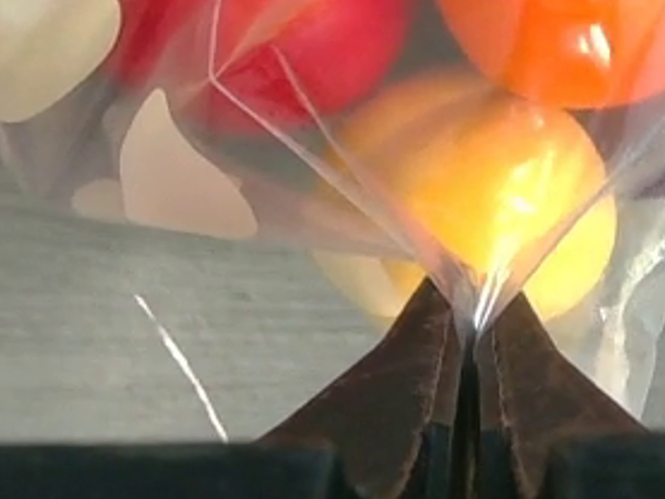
Prompt: Tell me the distance between the camera and pixel (490, 281). Round it.
Response: 5 in

Prompt: Looking at this photo, what's the depth of pixel (46, 411)? Round it.
Response: 9 in

Prompt: Can you tell how far pixel (272, 1) is from the camera? Round it.
Response: 8 in

Prompt: Along the viewing direction, how far away is pixel (214, 322)? Round it.
Response: 10 in

Prompt: What's the z-distance of pixel (231, 437) from the camera? Round it.
Response: 11 in

Prompt: Kindly provide the distance between pixel (272, 1) and pixel (414, 397). Round it.
Response: 5 in

Prompt: whats closer to the camera pixel (414, 397) or pixel (32, 87)
Response: Pixel (414, 397)

